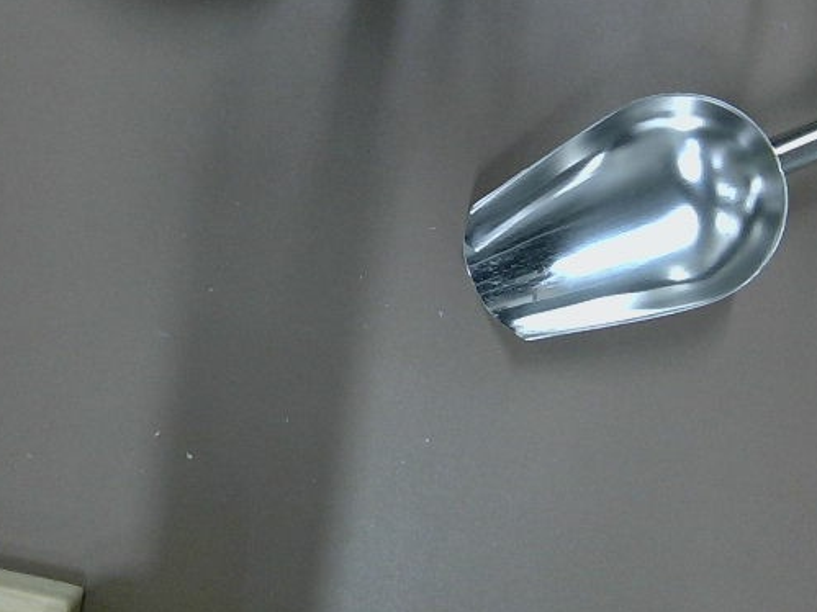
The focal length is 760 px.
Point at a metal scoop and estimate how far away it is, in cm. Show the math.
Pixel: (654, 211)
Edges: (703, 96), (747, 282)
Apparent span = √((747 − 703)² + (282 − 96)²) = 191 px
Real span ≈ 8.7 cm
Distance from the camera = focal length × real span / apparent span = 760 × 8.7 / 191 = 34.6 cm
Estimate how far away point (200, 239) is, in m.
0.379
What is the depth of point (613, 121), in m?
0.347
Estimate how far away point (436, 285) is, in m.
0.379
